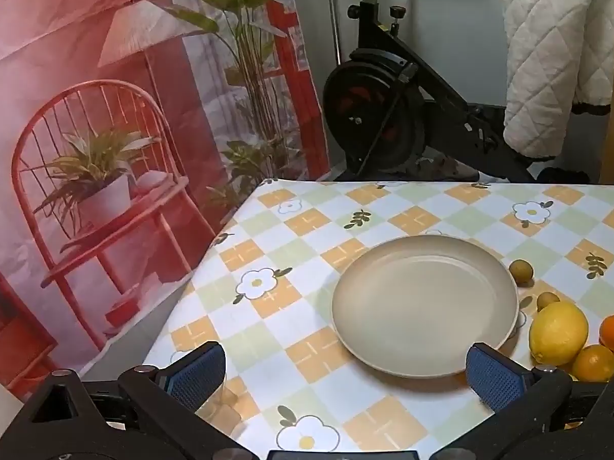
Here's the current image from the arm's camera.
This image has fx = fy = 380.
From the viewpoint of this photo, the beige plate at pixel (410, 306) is 16 in away.
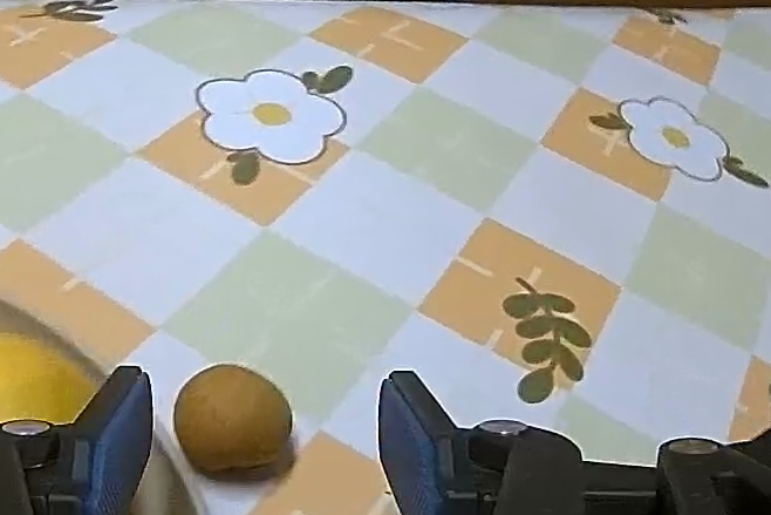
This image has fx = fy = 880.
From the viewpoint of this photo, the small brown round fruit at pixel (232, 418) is 8 in away.
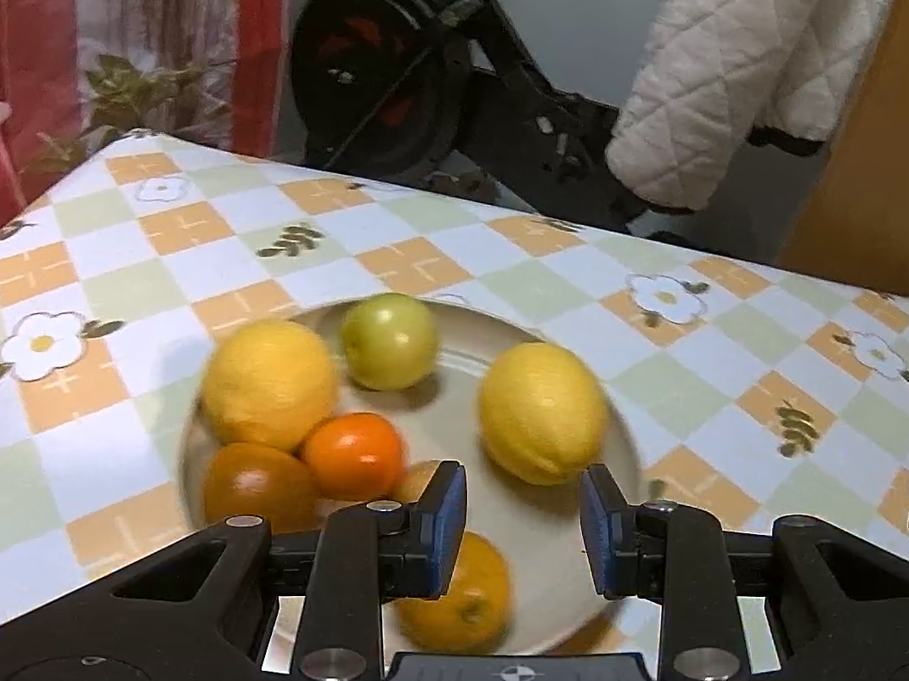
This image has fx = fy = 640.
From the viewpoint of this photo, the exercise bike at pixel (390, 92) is 46 in away.
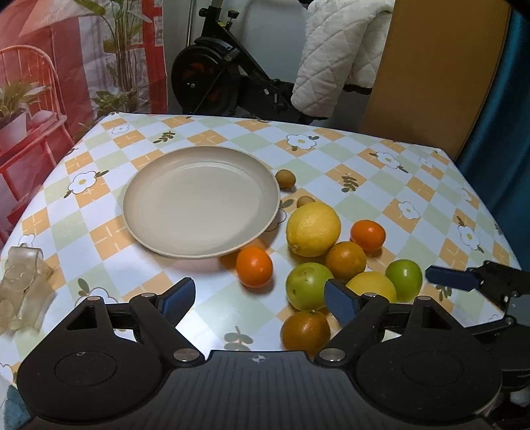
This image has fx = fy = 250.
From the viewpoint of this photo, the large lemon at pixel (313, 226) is 10 in away.
